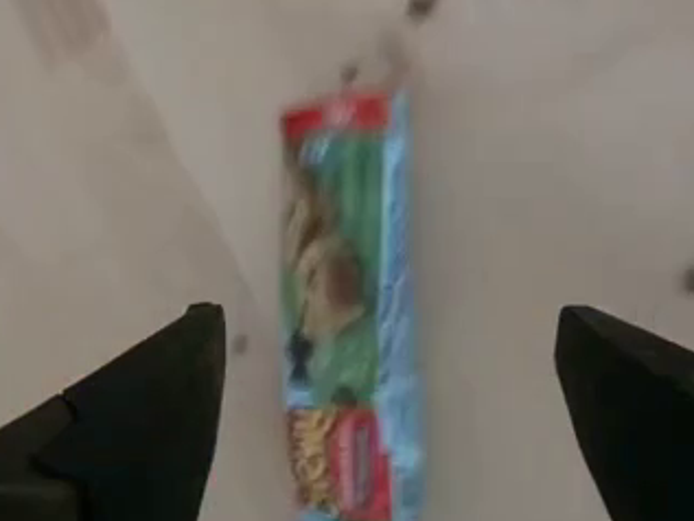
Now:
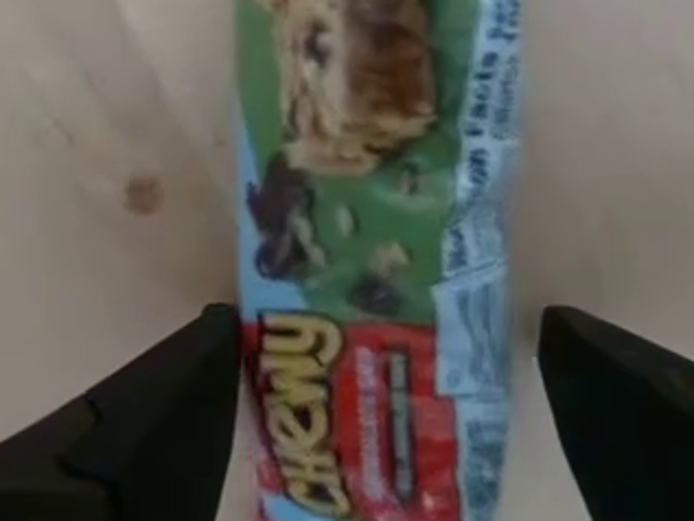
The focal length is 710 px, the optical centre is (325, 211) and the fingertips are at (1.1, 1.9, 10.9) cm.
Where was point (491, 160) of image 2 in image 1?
[394, 331]
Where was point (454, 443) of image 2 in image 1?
[387, 474]
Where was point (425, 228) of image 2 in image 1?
[366, 363]
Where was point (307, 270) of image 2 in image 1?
[312, 384]
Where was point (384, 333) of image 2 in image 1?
[351, 417]
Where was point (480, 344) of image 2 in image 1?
[397, 424]
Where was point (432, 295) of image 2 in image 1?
[372, 398]
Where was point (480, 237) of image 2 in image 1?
[395, 368]
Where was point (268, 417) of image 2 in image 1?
[296, 464]
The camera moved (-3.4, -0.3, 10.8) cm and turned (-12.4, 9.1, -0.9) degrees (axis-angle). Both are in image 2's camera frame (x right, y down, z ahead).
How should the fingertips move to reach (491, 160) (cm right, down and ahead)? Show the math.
Match in image 1: (394, 331)
Lens distortion: small
Without the rotation = (394, 331) rotated by (12.4, -9.1, 0.9) degrees = (280, 176)
Shift in x = 280 - 491 = -211 px
Pixels from centre = 280 - 325 = -45 px
Depth = (focal length * move right - pixels from centre * move ahead) / shift = (710 * (-3.4) - (-45) * 10.8) / (-211) = (-2414 - (-486)) / (-211) = -1928 / (-211) = 9.1 cm
Right of the camera = (x - centre x) * depth / focal length = (491 - 325) * 9.1 / 710 = 2.1 cm
Down from the camera = (y - centre y) * depth / focal length = (160 - 211) * 9.1 / 710 = -0.7 cm
Offset = (right, down, depth) - fingertips = (2.1, -0.7, 9.1) - (1.1, 1.9, 10.9) = (1.0, -2.6, -1.8) cm
Between the fingers? no
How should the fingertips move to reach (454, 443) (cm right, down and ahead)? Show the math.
Match in image 1: (387, 474)
Lens distortion: small
Without the rotation = (387, 474) rotated by (12.4, -9.1, 0.9) degrees = (271, 309)
Shift in x = 271 - 454 = -183 px
Pixels from centre = 271 - 325 = -54 px
Depth = (focal length * move right - pixels from centre * move ahead) / shift = (710 * (-3.4) - (-54) * 10.8) / (-183) = (-2414 - (-583.2)) / (-183) = -1830.8 / (-183) = 10.0 cm
Right of the camera = (x - centre x) * depth / focal length = (454 - 325) * 10.0 / 710 = 1.8 cm
Down from the camera = (y - centre y) * depth / focal length = (443 - 211) * 10.0 / 710 = 3.3 cm
Offset = (right, down, depth) - fingertips = (1.8, 3.3, 10.0) - (1.1, 1.9, 10.9) = (0.7, 1.4, -0.9) cm
Between the fingers? maybe
